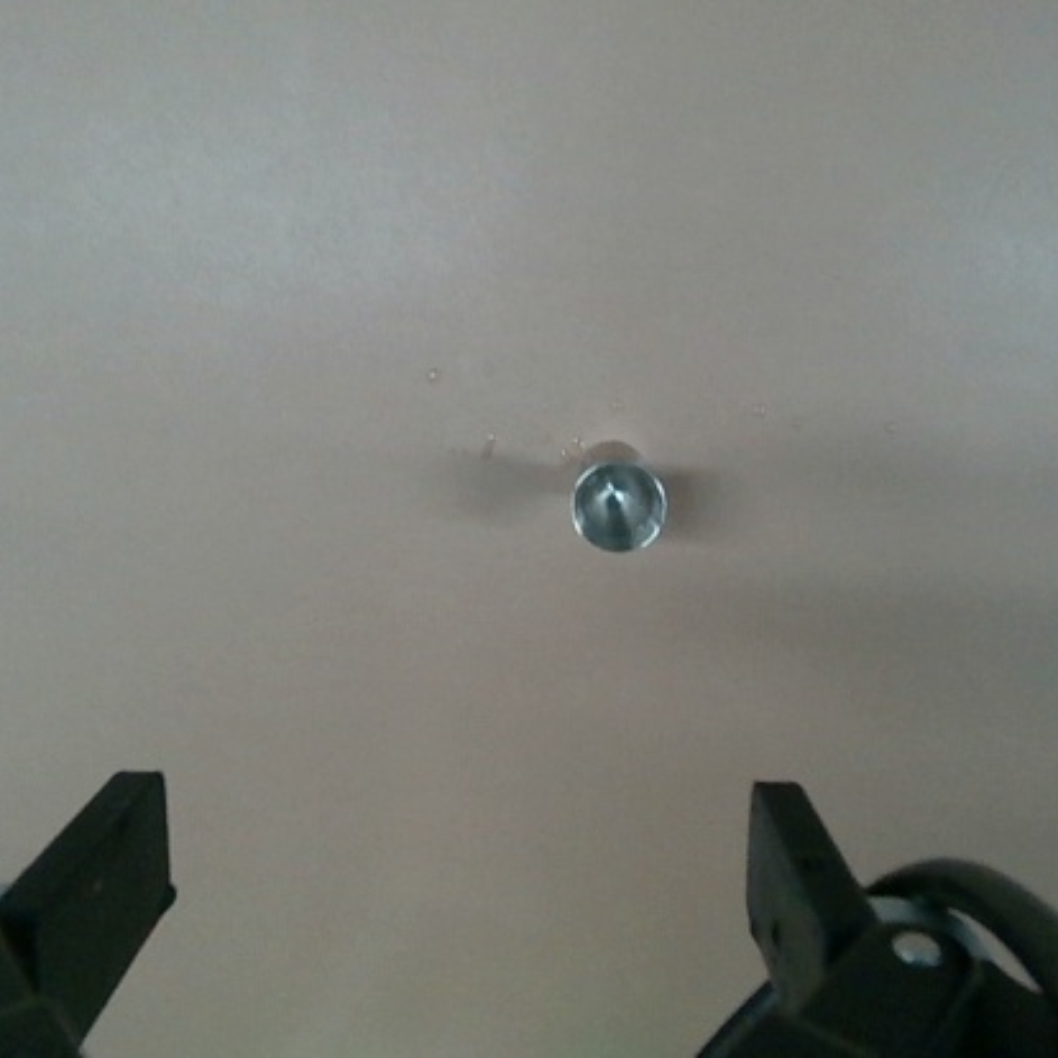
how wide the jigger at (619, 507) is?
[1] 10.0 centimetres
[2] 5.1 centimetres

2

Say the depth of the jigger at (619, 507).
[1] 31.6 centimetres
[2] 12.0 centimetres
[3] 19.5 centimetres
[4] 51.1 centimetres

4

